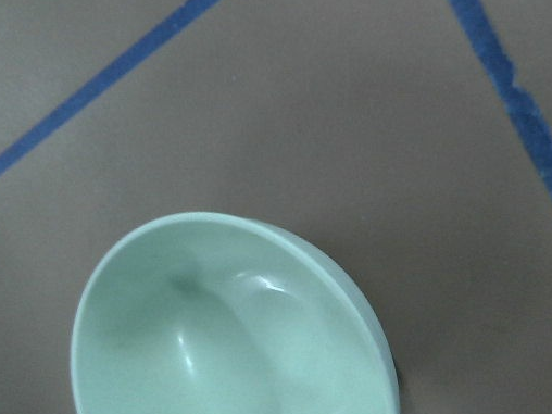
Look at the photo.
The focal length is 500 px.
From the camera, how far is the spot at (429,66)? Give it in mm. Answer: The depth is 189 mm.
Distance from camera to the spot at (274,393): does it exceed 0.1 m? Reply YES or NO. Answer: YES
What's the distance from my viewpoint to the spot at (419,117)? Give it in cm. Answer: Roughly 19.3 cm.
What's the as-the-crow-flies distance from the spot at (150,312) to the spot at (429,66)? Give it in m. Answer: About 0.157 m apart.
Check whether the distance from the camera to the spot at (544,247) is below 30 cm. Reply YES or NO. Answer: YES
